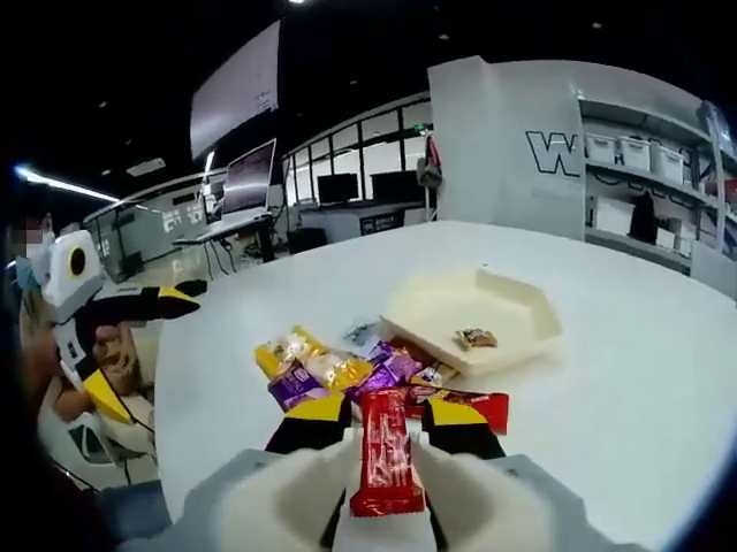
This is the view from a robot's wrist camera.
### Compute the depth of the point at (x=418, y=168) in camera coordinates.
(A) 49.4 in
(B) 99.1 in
B

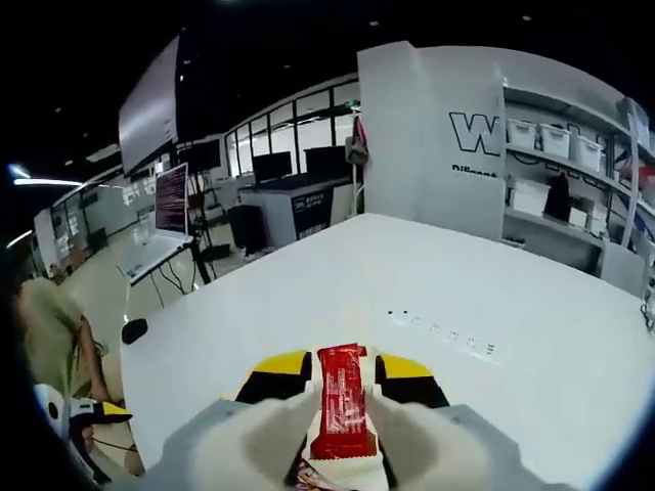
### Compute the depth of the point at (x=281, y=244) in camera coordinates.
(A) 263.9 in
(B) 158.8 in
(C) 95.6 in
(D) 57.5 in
C

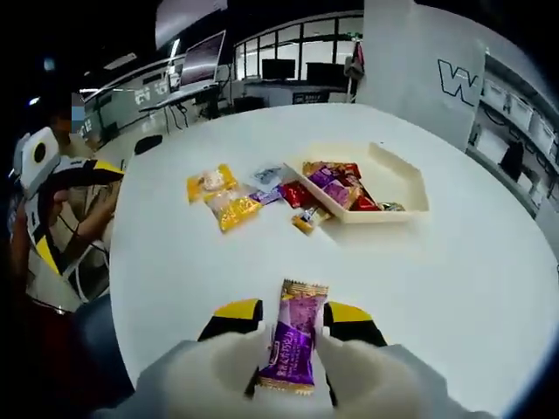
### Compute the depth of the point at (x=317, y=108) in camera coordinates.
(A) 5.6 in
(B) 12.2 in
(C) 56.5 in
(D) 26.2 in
D

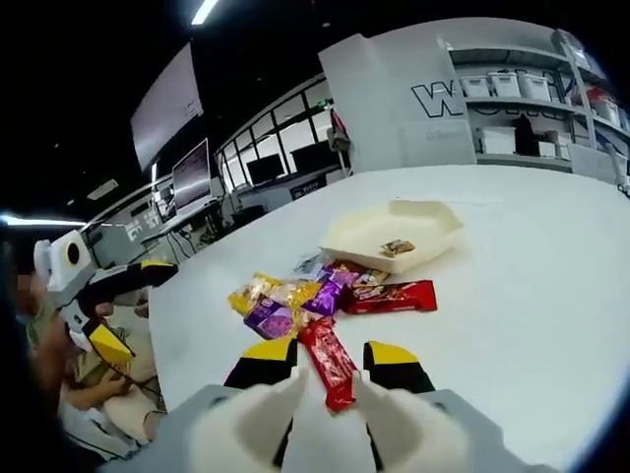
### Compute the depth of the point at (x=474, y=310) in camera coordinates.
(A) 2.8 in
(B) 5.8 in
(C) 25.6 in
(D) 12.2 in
B

